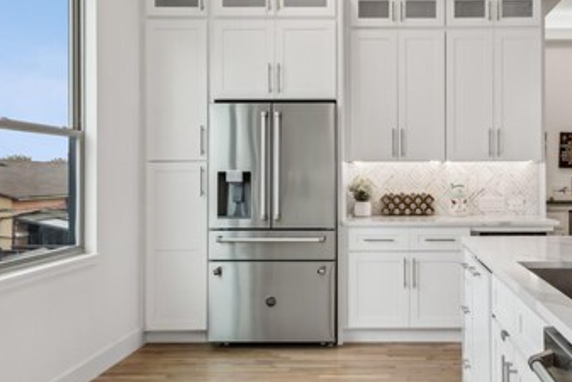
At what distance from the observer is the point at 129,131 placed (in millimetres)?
4213

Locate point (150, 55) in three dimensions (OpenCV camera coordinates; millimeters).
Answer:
(-984, -1021, 4364)

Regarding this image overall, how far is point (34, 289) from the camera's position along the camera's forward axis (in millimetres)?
3163

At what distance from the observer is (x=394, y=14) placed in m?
4.30

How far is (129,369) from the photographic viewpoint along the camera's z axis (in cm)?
389

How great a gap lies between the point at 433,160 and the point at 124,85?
2.35 metres

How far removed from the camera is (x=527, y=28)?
4.09 m

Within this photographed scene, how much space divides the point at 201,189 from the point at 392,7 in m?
2.05

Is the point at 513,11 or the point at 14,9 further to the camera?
the point at 513,11

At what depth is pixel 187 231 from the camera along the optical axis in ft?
14.2

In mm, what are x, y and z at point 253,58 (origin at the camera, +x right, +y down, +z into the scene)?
(-224, -999, 4250)

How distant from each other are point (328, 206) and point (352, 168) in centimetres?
62

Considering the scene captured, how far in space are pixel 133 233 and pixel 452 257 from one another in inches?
91.4

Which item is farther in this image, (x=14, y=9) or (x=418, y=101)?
(x=418, y=101)

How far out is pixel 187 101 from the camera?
4.32 metres

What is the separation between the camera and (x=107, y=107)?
391 cm

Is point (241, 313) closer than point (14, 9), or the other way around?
point (14, 9)

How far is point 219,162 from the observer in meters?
4.21

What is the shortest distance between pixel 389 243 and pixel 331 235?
44 centimetres

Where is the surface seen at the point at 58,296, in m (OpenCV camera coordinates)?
(-1.22, 0.57, 3.38)

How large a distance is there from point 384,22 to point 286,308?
2.33 metres
